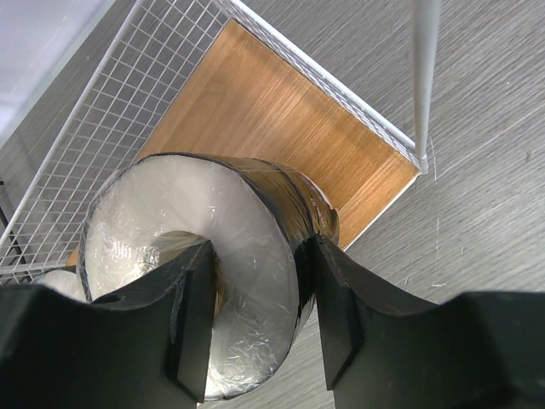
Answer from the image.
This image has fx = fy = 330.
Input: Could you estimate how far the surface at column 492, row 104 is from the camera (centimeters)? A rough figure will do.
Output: 20 cm
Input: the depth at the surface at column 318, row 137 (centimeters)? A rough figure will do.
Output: 24 cm
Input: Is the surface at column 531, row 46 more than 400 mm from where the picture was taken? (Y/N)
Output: N
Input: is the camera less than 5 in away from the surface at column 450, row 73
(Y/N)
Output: N
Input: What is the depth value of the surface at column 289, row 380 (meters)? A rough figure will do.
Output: 0.25 m
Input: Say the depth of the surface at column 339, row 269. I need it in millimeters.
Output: 101 mm
